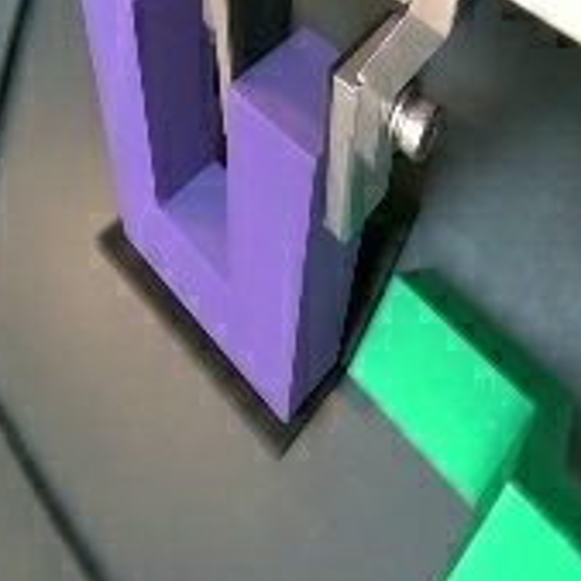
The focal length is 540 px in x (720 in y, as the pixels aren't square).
**Question:** What's the camera depth reading for the surface at (x=249, y=383) in cm? Leave out the unit.
**Answer:** 21.9

**Question:** Distance of the surface at (x=197, y=434) from the lens in cm? Leave out the unit.
**Answer:** 27.5

**Question:** Which is closer: the surface at (x=562, y=534), the surface at (x=507, y=32)?
**Answer:** surface at (x=562, y=534)

**Question:** Work out which of the surface at (x=345, y=297) and the surface at (x=218, y=579) is closer to the camera.
**Answer:** surface at (x=345, y=297)

**Question:** What is the distance between the camera and the surface at (x=366, y=201) in cm? Leave out the unit.
**Answer:** 13.6

**Question:** How far off is the surface at (x=366, y=201) from the surface at (x=249, y=383) in cm? Leave out the unit.
**Answer:** 10.1

